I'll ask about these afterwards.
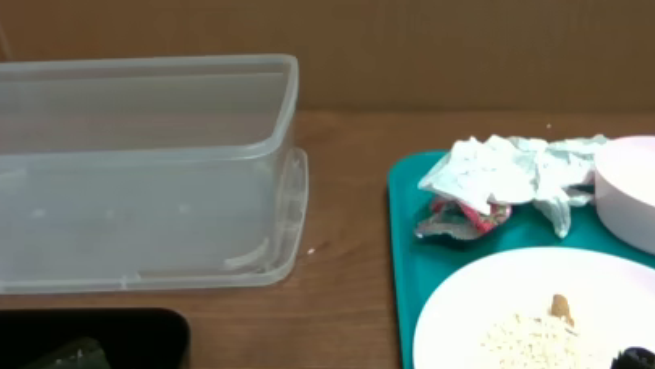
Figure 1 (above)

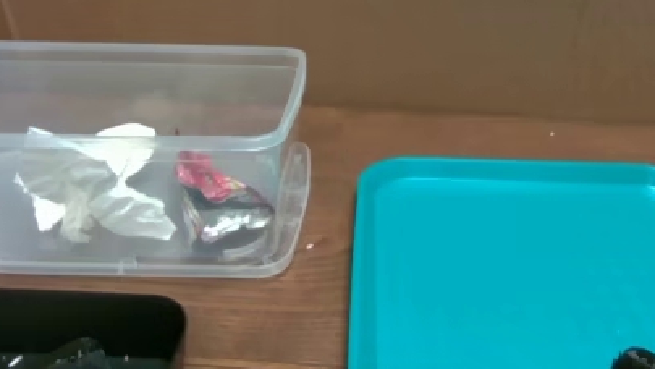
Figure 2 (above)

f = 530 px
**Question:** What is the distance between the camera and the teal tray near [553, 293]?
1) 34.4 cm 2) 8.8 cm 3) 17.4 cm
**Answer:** 1) 34.4 cm

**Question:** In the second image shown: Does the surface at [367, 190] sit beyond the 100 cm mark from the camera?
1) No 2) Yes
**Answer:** 1) No

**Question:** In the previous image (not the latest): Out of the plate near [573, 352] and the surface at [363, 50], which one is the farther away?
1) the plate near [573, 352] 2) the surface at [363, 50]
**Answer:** 2) the surface at [363, 50]

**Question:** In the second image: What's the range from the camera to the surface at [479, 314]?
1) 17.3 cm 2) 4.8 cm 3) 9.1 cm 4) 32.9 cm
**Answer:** 4) 32.9 cm

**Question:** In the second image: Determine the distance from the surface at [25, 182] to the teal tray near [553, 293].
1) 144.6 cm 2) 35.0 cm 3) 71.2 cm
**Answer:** 2) 35.0 cm

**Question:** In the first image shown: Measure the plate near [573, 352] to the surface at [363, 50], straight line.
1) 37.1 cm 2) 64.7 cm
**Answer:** 1) 37.1 cm

